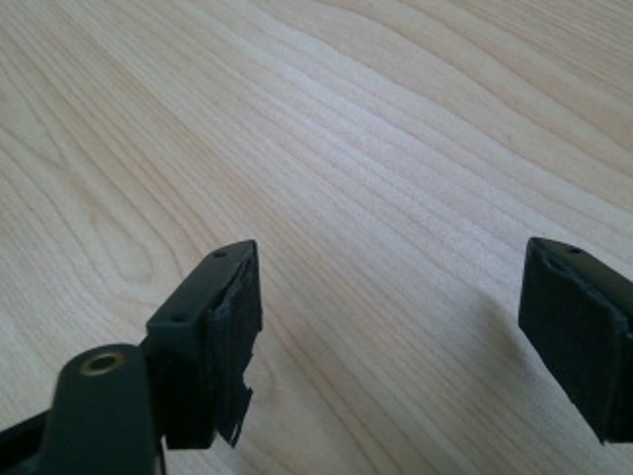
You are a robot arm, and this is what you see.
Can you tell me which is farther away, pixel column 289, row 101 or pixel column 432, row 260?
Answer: pixel column 289, row 101
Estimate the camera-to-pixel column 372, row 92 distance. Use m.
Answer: 0.14 m
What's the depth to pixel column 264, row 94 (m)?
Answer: 0.15 m
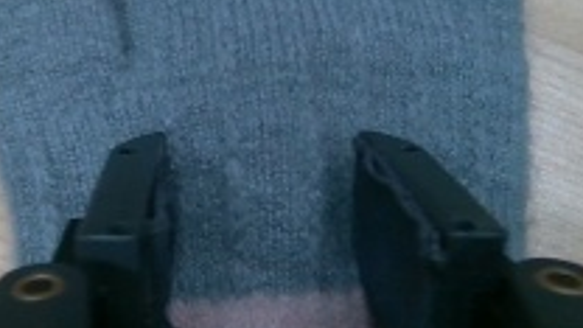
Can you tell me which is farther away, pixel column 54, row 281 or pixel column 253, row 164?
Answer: pixel column 253, row 164
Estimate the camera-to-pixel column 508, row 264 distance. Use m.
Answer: 0.07 m
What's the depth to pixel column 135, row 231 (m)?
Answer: 0.07 m
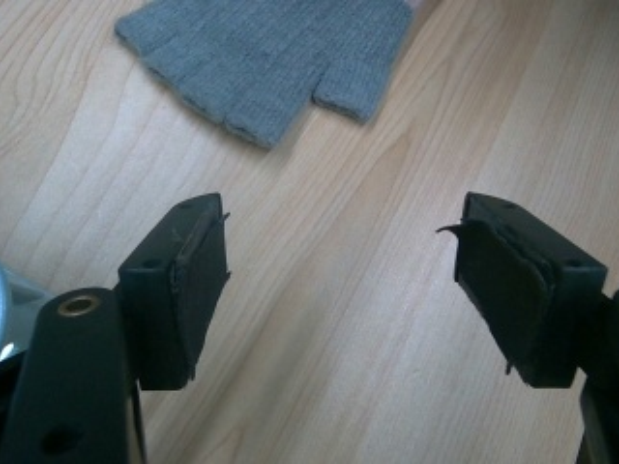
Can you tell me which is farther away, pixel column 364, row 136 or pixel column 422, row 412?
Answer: pixel column 364, row 136
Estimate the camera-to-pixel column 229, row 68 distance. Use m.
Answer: 0.18 m
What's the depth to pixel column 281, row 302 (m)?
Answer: 0.17 m
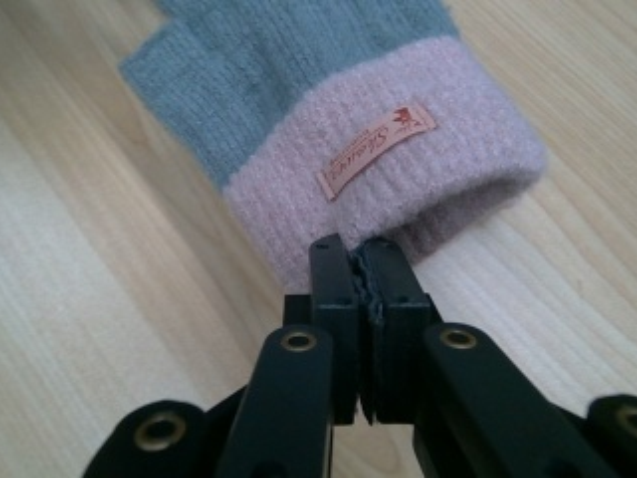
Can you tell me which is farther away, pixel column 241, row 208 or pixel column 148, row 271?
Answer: pixel column 148, row 271
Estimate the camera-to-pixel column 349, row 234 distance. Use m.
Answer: 0.11 m
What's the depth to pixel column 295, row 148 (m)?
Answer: 0.12 m
